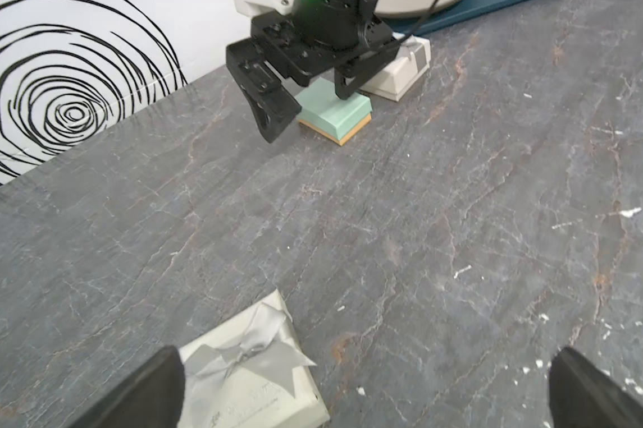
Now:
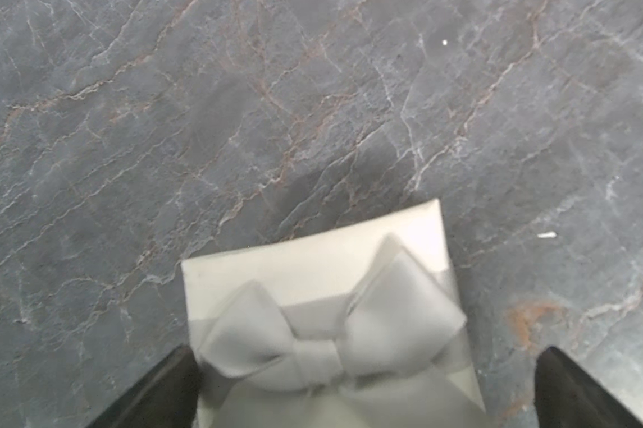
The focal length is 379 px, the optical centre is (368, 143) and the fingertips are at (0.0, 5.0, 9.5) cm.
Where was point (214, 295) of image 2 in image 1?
[187, 356]
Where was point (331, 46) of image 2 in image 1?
[237, 265]
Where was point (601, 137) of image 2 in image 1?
[355, 262]
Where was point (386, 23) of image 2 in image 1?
[263, 248]
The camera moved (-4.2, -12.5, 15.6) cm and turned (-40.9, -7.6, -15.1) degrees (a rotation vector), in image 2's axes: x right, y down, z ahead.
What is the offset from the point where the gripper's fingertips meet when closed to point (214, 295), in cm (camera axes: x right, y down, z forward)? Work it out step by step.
Match in image 1: (187, 356)
Lens distortion: small
Without the rotation = (187, 356) rotated by (40.9, 7.6, 15.1) degrees = (249, 24)
Shift in y = 24 - 295 = -271 px
Pixels from centre = 24 - 143 = -119 px
Depth = (focal length * move down - pixels from centre * move ahead) / shift = (379 * (-12.5) - (-119) * 15.6) / (-271) = (-4737.5 - (-1856.4)) / (-271) = -2881.1 / (-271) = 10.6 cm
Right of the camera ~ -4.3 cm
Down from the camera ~ 4.0 cm
Offset = (right, down, depth) - fingertips = (-4.3, 4.0, 10.6) - (0.0, 5.0, 9.5) = (-4.3, -1.0, 1.1) cm
Between the fingers? maybe
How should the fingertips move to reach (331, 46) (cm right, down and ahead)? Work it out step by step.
Match in image 1: (237, 265)
Lens distortion: small, but non-square pixels can throw off triangulation
Depth ~ 14.7 cm
Right of the camera ~ -1.5 cm
Down from the camera ~ -3.5 cm
Offset = (right, down, depth) - fingertips = (-1.5, -3.5, 14.7) - (0.0, 5.0, 9.5) = (-1.5, -8.5, 5.2) cm
Between the fingers? no
